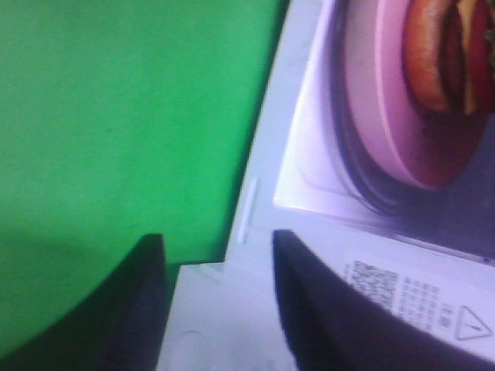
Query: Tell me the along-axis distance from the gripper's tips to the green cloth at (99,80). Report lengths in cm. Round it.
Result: 11
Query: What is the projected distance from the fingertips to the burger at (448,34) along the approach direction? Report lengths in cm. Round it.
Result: 20
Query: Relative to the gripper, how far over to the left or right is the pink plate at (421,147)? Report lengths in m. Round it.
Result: 0.17 right
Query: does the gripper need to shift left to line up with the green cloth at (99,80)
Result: Yes.
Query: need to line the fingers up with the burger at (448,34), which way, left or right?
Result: right
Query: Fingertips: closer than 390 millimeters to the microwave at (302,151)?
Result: Yes.
